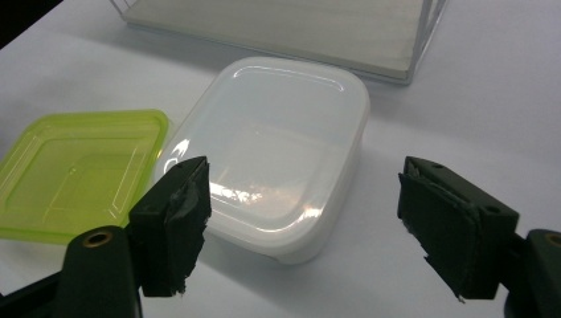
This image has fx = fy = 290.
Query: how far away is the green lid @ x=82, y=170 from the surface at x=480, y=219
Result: 32.7 centimeters
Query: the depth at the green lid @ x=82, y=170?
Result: 28.4 centimeters
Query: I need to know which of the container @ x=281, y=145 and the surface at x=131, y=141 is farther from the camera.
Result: the surface at x=131, y=141
